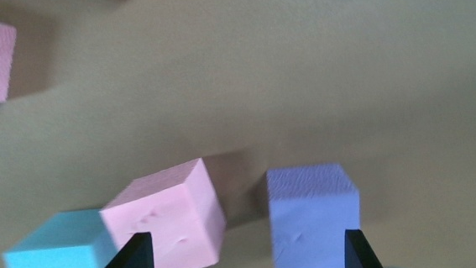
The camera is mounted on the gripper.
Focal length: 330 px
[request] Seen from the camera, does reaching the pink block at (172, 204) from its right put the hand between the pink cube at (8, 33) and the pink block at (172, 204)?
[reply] No.
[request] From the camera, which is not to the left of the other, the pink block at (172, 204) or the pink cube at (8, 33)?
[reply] The pink block.
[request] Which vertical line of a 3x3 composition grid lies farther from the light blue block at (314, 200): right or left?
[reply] Left.
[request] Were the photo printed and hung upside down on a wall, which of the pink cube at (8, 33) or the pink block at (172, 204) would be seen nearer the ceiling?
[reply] The pink block.
